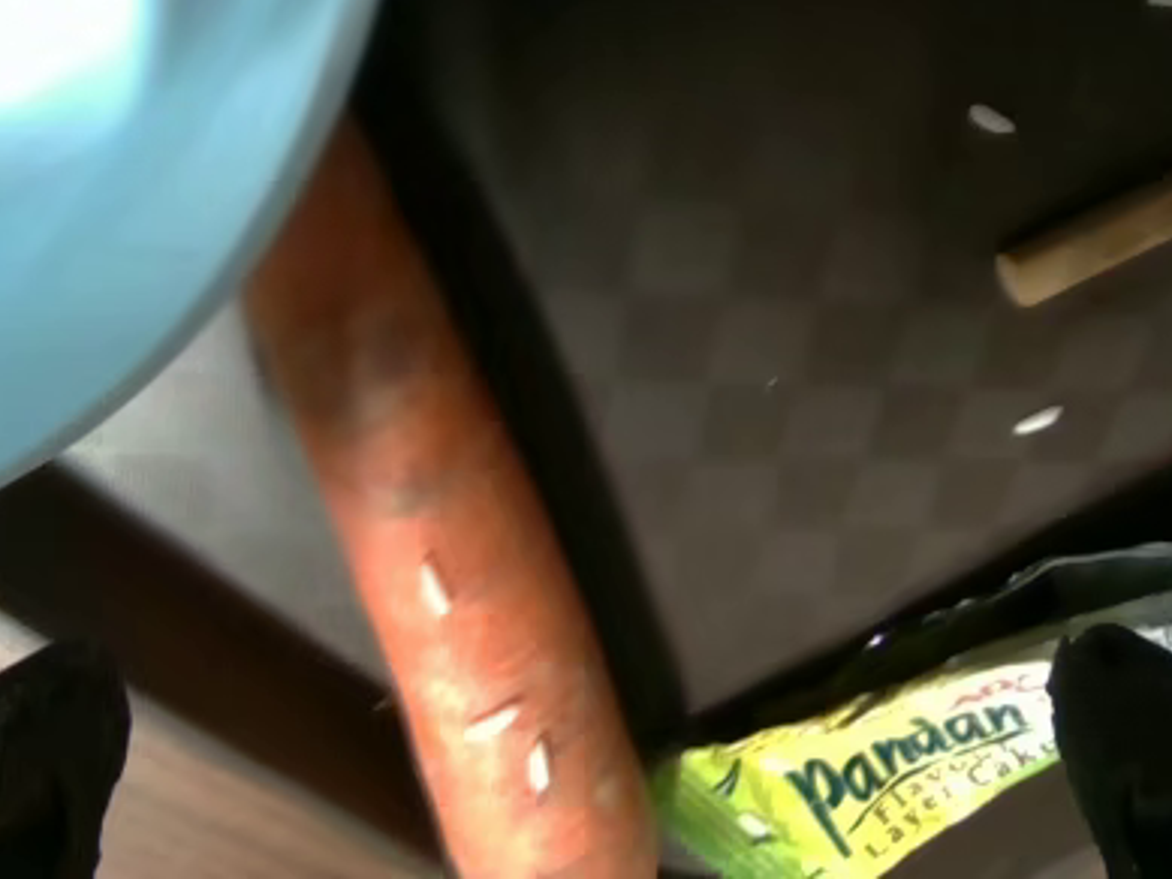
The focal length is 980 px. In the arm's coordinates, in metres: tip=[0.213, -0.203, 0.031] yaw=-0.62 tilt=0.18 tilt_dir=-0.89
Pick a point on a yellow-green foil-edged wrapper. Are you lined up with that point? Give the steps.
Yellow-green foil-edged wrapper: at (808, 802)
Spot straight below the gripper: (543, 506)
Gap right in the image ≈ 0.043 m
Gap up in the image ≈ -0.069 m
Image right, in the arm's axes = (cos(yaw), sin(yaw)) = (cos(-0.62), sin(-0.62)) = (0.814, -0.581)
Image up, in the arm's axes = (-sin(yaw), cos(yaw)) = (0.581, 0.814)
Move = gap right × image right + gap up × image up = 0.043 × (0.814, -0.581) + (-0.069) × (0.581, 0.814) = (-0.005, -0.081) m
Goal = tip + move = (0.213, -0.203) + (-0.005, -0.081) = (0.208, -0.284) m
Distance to move = √((-0.005)² + (-0.081)²) = 0.081 m
Lined up (within 0.02 m)? 0.081 ≥ 0.02, so no
